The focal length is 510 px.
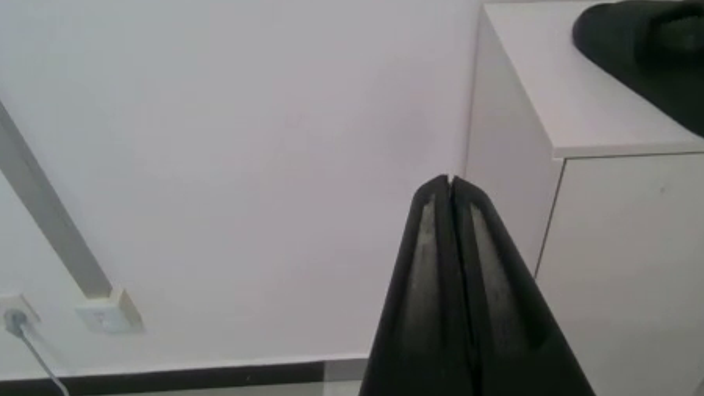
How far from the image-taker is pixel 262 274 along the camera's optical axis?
89.1 centimetres

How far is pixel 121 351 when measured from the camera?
1027mm

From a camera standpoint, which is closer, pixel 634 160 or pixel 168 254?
pixel 634 160

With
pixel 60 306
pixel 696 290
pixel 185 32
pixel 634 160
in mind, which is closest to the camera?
pixel 634 160

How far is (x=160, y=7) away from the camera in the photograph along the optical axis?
609mm

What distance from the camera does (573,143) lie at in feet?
1.19

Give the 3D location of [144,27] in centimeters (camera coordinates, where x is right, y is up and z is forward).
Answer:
(-23.8, 19.7, 62.3)

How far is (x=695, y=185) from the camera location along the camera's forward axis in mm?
386

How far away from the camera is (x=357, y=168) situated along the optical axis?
0.75 meters

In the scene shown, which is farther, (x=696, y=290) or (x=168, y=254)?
(x=168, y=254)

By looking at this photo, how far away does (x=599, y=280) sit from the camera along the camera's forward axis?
458mm

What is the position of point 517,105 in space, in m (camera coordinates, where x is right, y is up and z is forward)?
(0.151, 0.085, 0.454)

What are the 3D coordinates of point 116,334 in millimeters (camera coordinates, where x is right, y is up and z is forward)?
(-435, -254, 988)

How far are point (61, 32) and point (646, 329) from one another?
2.435ft

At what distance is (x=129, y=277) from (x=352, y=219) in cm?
39.3

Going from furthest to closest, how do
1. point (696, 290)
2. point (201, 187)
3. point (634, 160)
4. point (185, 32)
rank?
1. point (201, 187)
2. point (185, 32)
3. point (696, 290)
4. point (634, 160)

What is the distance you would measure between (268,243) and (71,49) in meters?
0.38

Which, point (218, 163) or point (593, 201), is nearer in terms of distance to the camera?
point (593, 201)

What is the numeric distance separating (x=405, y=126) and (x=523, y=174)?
0.28m

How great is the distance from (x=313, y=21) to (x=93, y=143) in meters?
0.35

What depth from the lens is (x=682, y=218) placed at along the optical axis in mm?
409

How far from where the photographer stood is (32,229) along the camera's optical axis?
0.81 m

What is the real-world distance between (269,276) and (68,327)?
1.301ft
